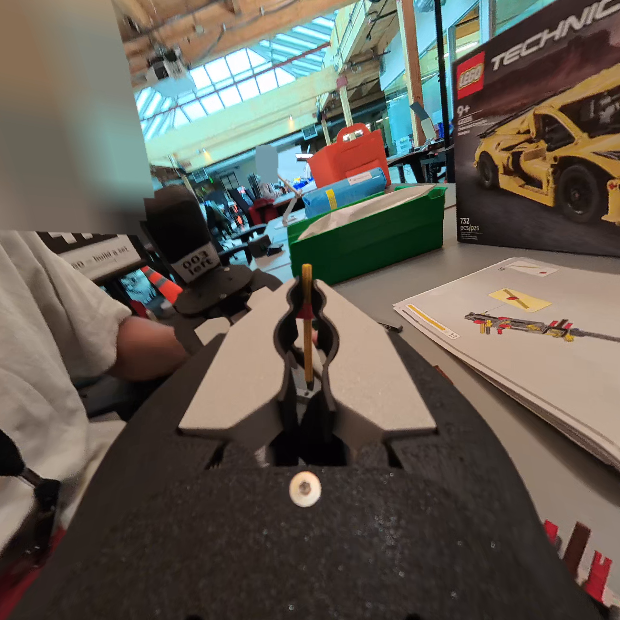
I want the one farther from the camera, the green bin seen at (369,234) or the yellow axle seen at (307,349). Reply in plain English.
Of the green bin seen at (369,234) and the yellow axle seen at (307,349), the camera is farther from the green bin.
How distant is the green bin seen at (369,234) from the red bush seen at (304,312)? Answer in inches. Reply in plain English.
In the real scene, the red bush seen at (304,312) and the green bin seen at (369,234) are separated by 13.9 inches, point to point.
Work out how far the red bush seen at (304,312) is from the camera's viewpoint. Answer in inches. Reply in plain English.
The red bush seen at (304,312) is at a depth of 5.6 inches.
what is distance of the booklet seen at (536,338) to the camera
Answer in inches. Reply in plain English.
The camera sees the booklet seen at (536,338) at a depth of 9.1 inches.
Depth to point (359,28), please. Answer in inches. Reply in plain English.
From the lens, point (359,28) is about 186.0 inches away.
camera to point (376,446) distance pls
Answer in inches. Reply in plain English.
Measured from the camera, point (376,446) is 2.3 inches away.
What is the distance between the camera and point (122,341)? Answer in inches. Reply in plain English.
Relative to the camera, point (122,341) sits at a depth of 15.9 inches.
